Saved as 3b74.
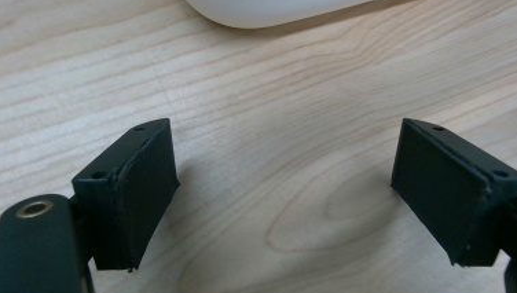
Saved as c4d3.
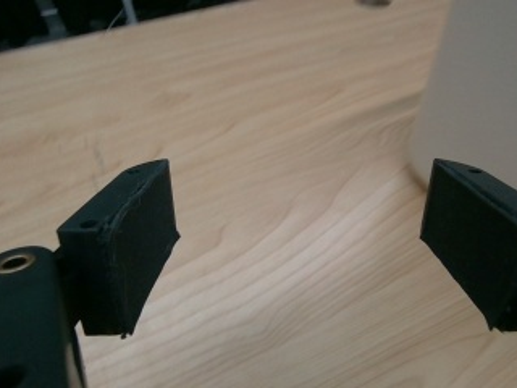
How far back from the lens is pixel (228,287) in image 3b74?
3.8 inches, roughly.
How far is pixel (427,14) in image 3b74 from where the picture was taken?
Roughly 5.5 inches from the viewpoint.
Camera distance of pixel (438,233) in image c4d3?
I'd estimate 3.8 inches.
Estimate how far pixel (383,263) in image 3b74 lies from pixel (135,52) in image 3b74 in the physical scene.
approx 4.9 inches
